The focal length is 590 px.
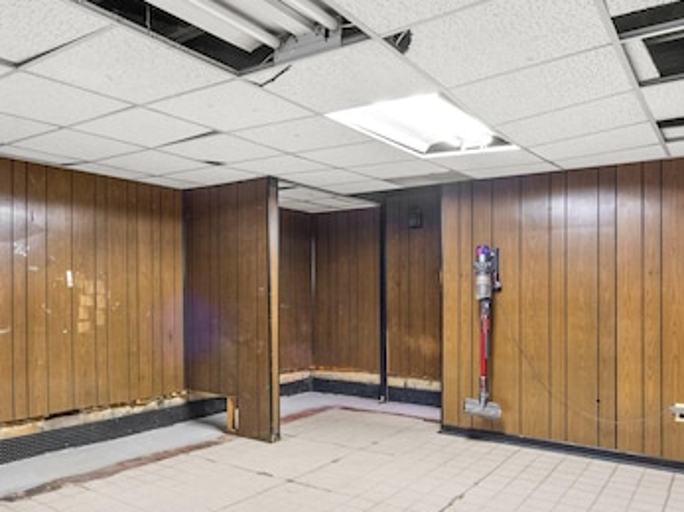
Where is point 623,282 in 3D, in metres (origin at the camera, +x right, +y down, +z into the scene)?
(2.31, 0.24, 5.35)

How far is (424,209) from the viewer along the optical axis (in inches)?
301

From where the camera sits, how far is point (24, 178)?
4.62m

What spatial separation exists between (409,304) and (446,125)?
3.62m

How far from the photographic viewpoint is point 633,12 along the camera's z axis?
2.52 metres

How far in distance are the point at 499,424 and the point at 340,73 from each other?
4.09 meters

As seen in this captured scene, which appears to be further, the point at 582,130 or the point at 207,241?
the point at 207,241

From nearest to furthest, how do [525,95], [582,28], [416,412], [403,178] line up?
1. [582,28]
2. [525,95]
3. [403,178]
4. [416,412]

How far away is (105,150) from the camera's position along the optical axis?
431 centimetres

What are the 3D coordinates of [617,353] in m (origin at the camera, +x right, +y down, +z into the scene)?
(2.28, 0.84, 5.34)

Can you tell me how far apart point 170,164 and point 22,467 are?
9.11ft

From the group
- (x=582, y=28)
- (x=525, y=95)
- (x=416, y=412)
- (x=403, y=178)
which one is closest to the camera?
(x=582, y=28)

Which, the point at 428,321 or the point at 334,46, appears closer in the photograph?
the point at 334,46

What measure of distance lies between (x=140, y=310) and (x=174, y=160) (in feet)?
5.74

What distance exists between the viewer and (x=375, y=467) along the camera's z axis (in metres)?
4.81

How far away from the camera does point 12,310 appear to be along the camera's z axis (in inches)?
177

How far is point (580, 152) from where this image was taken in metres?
4.85

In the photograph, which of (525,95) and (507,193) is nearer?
(525,95)

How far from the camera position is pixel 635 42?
282 centimetres

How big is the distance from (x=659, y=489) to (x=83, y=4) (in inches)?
194

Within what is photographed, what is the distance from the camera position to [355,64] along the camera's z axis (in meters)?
2.81

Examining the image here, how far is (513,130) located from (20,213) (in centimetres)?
385

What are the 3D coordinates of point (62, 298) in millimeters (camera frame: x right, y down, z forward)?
(-2505, 376, 4897)
